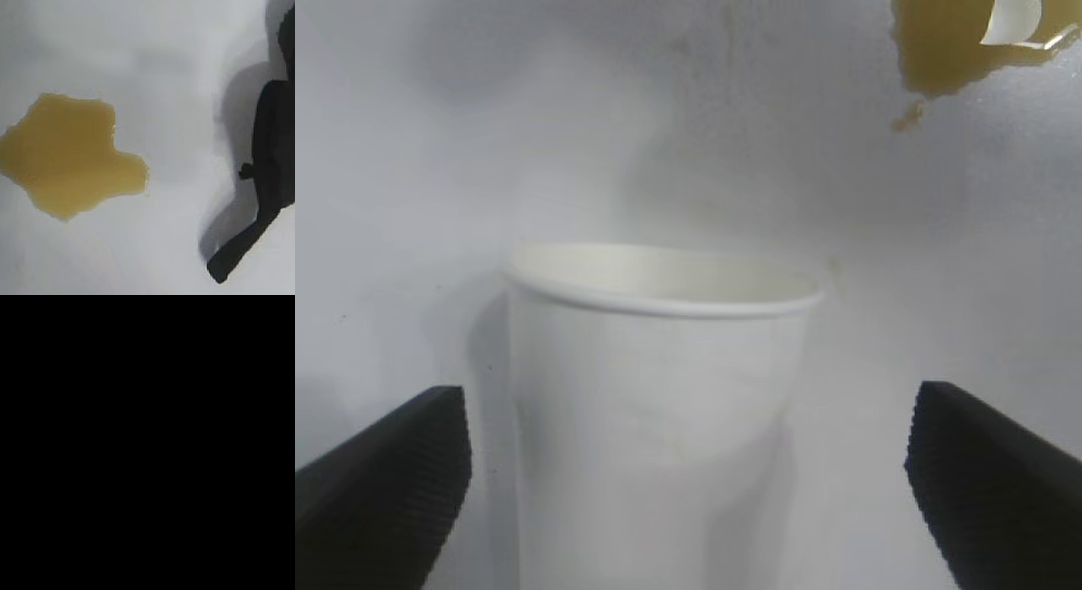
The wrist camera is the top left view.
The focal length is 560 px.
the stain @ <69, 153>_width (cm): 6
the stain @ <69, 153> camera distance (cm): 27
